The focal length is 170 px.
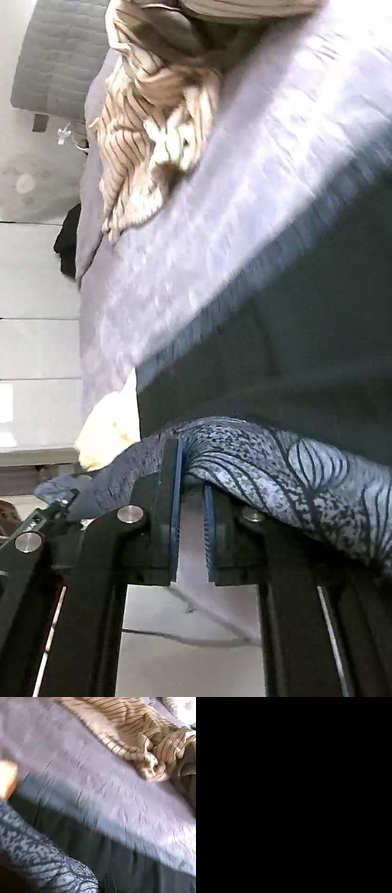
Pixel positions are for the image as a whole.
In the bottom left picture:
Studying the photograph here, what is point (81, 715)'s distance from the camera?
0.53m

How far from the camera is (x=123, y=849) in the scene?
318mm

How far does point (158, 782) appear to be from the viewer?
561mm

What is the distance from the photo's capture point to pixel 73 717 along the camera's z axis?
0.51 m

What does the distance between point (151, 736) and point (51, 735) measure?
0.36 m

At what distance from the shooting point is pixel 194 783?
1.871 feet

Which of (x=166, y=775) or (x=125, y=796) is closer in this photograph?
(x=125, y=796)

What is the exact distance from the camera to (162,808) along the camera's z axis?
0.49m

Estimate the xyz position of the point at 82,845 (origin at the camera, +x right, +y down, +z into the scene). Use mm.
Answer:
(-24, 79, 267)

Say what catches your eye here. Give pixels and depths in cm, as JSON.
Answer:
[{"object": "bed", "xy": [61, 734], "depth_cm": 42.8}]

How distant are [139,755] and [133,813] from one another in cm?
19.3

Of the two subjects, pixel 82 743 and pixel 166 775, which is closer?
pixel 82 743

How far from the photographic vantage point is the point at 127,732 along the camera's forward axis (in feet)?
2.09

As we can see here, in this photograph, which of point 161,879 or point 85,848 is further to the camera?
point 161,879

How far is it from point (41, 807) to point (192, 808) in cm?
57.4

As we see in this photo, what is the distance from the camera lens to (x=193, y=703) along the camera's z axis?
123.5 centimetres

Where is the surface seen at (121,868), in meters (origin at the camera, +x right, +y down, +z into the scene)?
(0.043, 0.129, 0.289)

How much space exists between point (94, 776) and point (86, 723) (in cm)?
22.1
